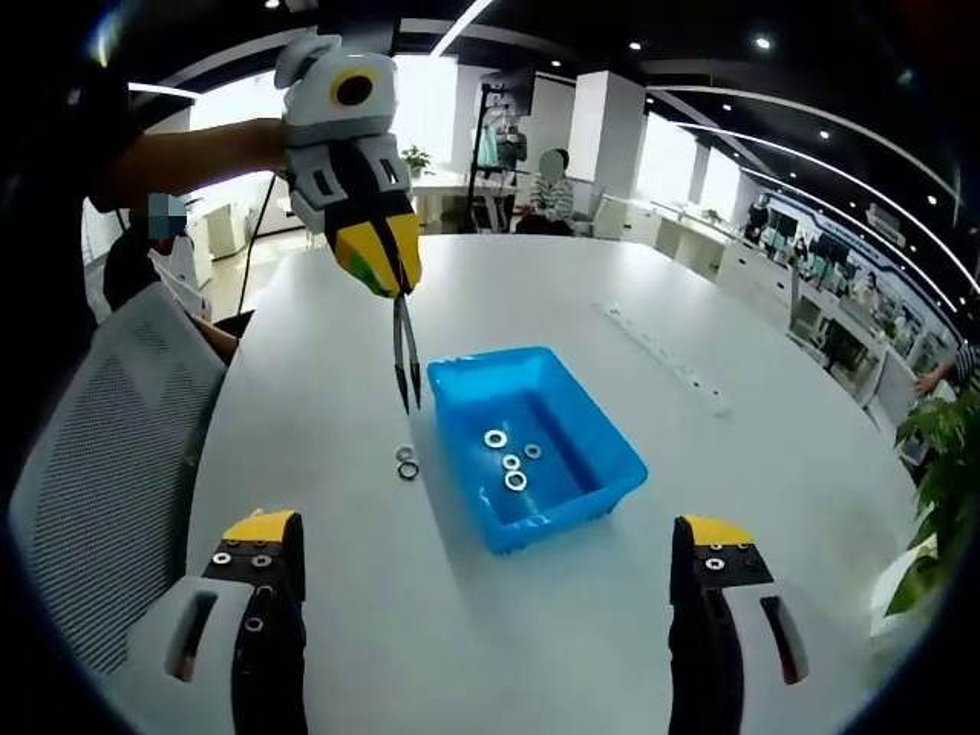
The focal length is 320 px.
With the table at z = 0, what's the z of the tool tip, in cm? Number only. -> 9.7
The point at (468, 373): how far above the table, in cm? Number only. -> 3.8
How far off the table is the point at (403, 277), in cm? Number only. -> 15.5
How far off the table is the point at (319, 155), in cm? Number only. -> 22.8
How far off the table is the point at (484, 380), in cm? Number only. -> 2.6
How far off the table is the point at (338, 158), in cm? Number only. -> 22.3
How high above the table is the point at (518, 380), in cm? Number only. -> 1.9
